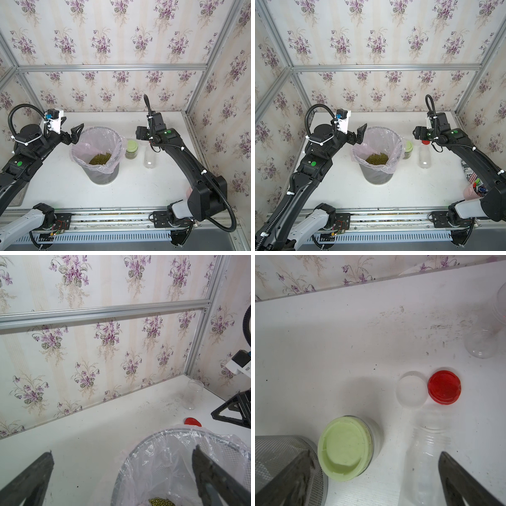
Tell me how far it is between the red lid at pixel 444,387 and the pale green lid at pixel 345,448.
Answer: About 21.3 centimetres
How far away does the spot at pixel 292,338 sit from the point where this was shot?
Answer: About 40.8 centimetres
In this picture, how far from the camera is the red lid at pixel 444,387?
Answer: About 28.8 centimetres
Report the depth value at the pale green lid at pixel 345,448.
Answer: About 20.4 centimetres
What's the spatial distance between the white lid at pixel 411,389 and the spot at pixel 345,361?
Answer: About 17.5 centimetres
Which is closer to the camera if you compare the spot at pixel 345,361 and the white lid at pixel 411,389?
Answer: The white lid at pixel 411,389
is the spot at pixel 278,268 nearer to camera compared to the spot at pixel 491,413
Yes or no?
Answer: No
